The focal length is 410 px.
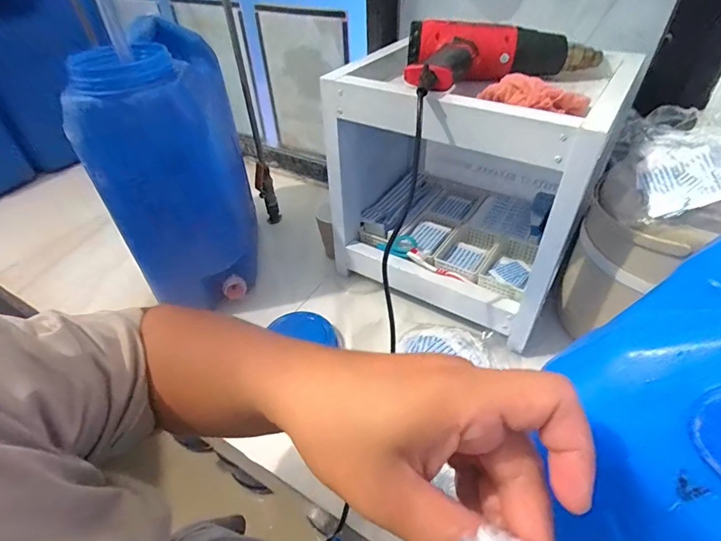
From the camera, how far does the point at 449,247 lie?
2.320ft

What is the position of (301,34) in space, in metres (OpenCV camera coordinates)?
(-0.122, -0.485, 0.837)

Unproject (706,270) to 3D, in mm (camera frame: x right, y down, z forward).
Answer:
(240, 0, 282)

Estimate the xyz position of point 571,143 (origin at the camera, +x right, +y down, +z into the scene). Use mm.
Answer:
(216, -131, 417)

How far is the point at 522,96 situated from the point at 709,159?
0.692 ft

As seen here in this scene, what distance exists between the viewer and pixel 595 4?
597 millimetres

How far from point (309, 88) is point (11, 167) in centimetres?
79.5

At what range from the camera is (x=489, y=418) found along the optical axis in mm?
161

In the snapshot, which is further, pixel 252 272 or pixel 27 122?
pixel 27 122

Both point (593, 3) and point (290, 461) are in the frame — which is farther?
point (593, 3)

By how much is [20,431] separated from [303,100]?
87.9 centimetres

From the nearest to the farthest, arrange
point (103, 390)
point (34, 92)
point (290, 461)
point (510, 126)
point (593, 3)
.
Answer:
point (103, 390) → point (510, 126) → point (290, 461) → point (593, 3) → point (34, 92)

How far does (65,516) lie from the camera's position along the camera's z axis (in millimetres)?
202

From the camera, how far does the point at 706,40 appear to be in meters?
0.524

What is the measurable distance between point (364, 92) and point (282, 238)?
449 mm

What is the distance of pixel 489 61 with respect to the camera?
55.7 centimetres

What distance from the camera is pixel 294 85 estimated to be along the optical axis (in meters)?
0.920

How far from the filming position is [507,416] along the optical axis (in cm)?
16.1

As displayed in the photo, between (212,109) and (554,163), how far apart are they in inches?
19.40

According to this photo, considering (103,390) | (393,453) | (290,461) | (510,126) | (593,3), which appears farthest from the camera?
(593,3)

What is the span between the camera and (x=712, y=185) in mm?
431

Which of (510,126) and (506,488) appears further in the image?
(510,126)

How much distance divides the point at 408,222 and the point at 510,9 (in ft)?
1.243
